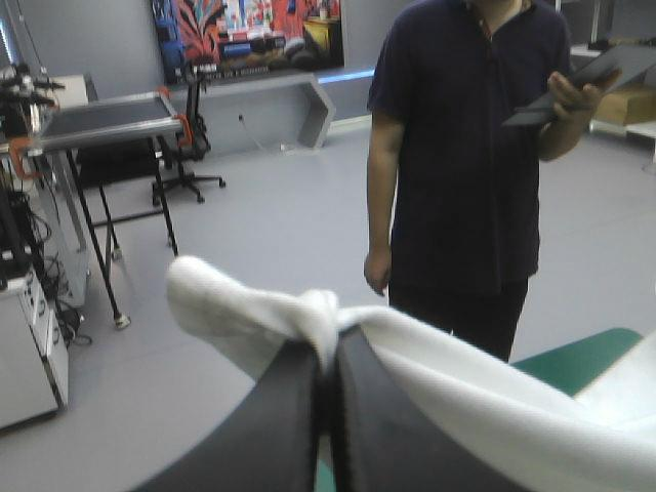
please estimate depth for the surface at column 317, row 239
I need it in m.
3.07 m from the camera.
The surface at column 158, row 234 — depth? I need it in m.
It's roughly 3.45 m from the lens.
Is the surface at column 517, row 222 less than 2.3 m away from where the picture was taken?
Yep
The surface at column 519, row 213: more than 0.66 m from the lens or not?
Yep
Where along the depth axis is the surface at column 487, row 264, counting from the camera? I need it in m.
Looks like 1.18 m.
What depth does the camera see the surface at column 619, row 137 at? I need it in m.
That's 4.47 m.
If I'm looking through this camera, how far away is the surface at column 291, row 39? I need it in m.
That's 4.47 m.
